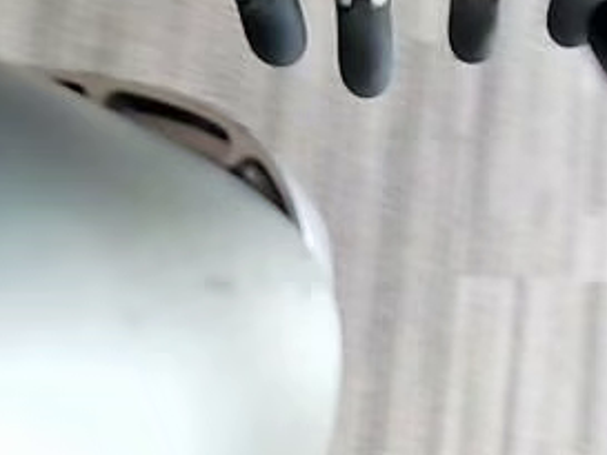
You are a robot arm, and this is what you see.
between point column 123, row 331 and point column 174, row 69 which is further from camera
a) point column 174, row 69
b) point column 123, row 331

a)

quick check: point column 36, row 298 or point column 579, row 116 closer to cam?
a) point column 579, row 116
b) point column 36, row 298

b)

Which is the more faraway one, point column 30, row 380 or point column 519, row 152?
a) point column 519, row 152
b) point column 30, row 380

a)

